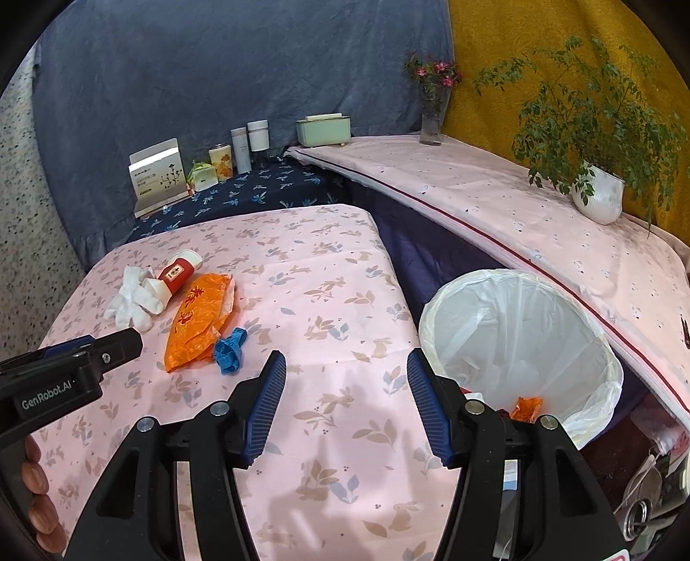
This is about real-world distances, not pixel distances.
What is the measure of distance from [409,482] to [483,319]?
0.268 metres

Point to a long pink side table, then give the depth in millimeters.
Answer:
(496, 203), 459 millimeters

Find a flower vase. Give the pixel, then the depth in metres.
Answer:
(431, 112), 0.922 metres

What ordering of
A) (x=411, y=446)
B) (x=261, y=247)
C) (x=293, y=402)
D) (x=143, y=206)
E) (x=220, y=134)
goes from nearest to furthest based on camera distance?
(x=411, y=446) < (x=293, y=402) < (x=261, y=247) < (x=143, y=206) < (x=220, y=134)

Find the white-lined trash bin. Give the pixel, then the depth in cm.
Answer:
[518, 341], 34.9 cm

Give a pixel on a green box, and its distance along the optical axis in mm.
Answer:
(324,130), 840 mm

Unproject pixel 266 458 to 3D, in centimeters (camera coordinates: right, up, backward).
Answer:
(-6.3, -13.2, -17.3)

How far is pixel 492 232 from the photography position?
36.3 centimetres

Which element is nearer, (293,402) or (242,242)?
(293,402)

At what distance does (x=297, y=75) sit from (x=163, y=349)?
3.458 feet

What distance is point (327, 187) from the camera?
0.811 metres

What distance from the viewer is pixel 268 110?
846 mm

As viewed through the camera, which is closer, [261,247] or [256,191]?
[261,247]

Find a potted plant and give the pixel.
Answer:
(600, 194)

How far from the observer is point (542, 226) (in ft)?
1.289

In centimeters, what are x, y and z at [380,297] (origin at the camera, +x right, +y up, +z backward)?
(3.9, -0.8, -30.4)

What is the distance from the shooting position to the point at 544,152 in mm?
432

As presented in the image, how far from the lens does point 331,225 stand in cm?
45.1

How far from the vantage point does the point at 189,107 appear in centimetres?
68.3

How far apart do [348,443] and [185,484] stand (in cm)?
14.4

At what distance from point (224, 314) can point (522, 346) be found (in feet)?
1.375

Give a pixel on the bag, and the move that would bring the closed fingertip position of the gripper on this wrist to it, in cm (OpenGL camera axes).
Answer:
(199,319), offset (-15.4, 0.6, -11.7)

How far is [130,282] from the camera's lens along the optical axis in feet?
1.054
